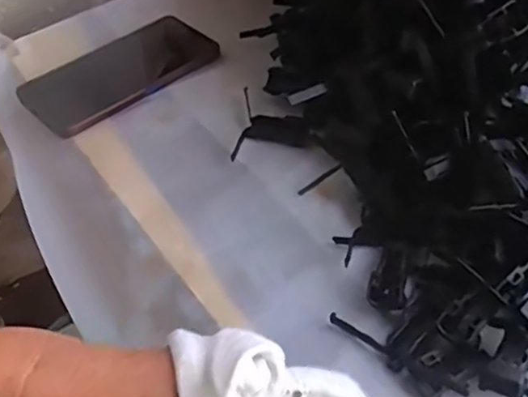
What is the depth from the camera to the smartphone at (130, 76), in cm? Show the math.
Edge pixels: (35, 116), (202, 33)
True size across the line of sight ≈ 16.2 cm
Size in the image = √((202 − 35)² + (116 − 33)²) = 186 px
Focal length ≈ 650 px
Distance = focal length × true size ÷ size in the image = 650 × 16.2 ÷ 186 = 56.6 cm
